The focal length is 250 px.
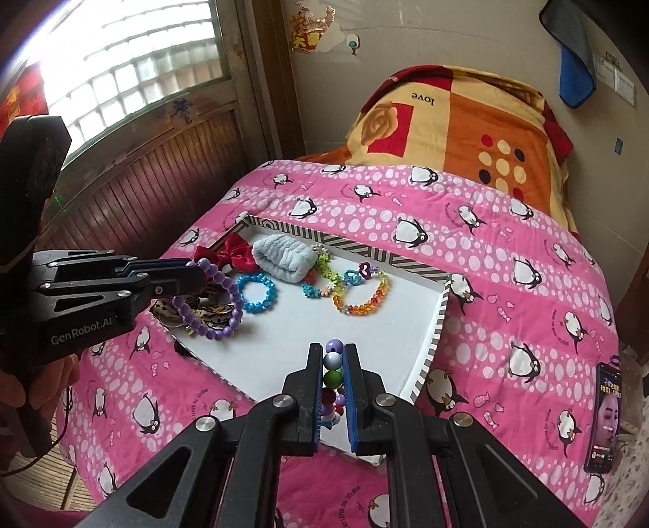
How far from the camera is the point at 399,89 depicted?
1.465 ft

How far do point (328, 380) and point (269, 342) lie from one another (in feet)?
0.615

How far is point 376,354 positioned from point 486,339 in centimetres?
13.7

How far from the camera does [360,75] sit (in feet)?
1.714

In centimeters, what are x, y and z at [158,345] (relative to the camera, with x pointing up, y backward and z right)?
(-8.2, -29.1, -23.9)

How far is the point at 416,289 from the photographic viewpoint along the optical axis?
30.7 centimetres

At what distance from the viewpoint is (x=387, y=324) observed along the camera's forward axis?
0.281 m

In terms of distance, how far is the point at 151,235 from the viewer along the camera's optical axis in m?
0.494

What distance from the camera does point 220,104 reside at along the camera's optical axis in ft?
1.604

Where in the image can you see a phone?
(607,414)

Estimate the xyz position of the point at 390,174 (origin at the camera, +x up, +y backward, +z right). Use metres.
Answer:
(0.215, -0.428, 0.120)

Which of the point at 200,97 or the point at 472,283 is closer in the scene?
the point at 472,283

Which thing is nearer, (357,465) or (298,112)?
(357,465)

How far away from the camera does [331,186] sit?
0.460 m

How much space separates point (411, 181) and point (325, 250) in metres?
0.214

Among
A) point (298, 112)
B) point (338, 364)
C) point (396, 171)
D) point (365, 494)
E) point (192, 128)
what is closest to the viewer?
point (338, 364)

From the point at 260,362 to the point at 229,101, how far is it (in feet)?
2.192

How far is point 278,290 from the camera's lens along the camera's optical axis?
0.327 meters

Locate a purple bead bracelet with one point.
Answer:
[215,301]
